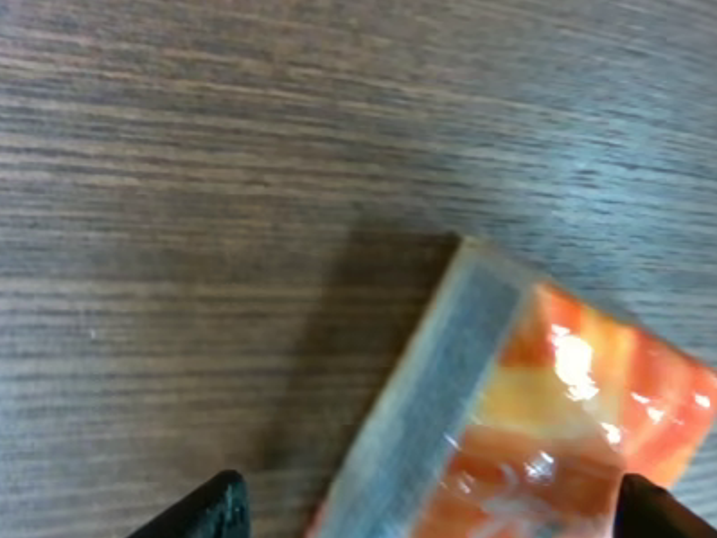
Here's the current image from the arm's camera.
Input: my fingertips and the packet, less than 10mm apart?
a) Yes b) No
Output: b)
